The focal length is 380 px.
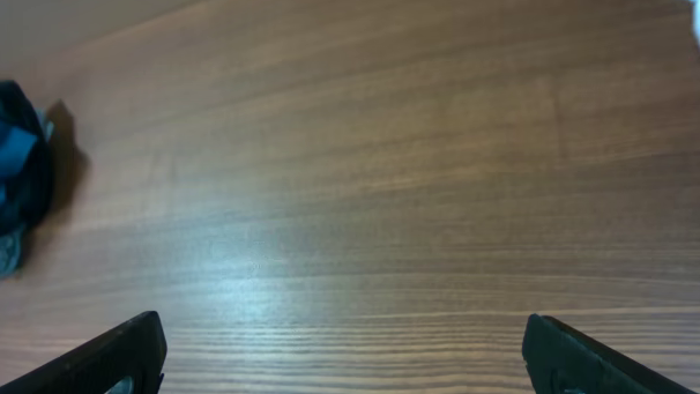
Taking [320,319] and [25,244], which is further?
[25,244]

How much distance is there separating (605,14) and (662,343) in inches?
11.97

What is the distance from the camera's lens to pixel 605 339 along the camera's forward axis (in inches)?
10.62

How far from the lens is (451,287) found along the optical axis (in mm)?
318

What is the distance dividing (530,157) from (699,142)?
4.90 inches

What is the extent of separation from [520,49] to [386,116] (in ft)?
0.500

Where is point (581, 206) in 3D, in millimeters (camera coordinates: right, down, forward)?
(192, 8, 308)

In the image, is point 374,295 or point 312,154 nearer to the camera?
point 374,295

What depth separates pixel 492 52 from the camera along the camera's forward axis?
39.0cm

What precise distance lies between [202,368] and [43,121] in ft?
1.569

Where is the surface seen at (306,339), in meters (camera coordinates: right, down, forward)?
(-0.039, 0.129, 0.341)

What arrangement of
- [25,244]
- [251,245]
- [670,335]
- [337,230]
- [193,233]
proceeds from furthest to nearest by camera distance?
[25,244] > [193,233] > [251,245] > [337,230] > [670,335]

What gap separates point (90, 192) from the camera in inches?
20.28

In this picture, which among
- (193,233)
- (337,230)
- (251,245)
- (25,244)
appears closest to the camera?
(337,230)

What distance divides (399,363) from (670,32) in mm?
384

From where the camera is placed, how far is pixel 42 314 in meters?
0.459

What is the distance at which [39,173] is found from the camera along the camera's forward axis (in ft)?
1.686

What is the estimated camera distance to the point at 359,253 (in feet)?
1.165

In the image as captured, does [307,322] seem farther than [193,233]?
No

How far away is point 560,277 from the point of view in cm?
29.4

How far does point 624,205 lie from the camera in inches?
11.73

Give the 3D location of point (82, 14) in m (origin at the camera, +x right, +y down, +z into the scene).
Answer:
(-0.451, -0.308, 0.626)

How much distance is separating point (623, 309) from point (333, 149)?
0.292 meters
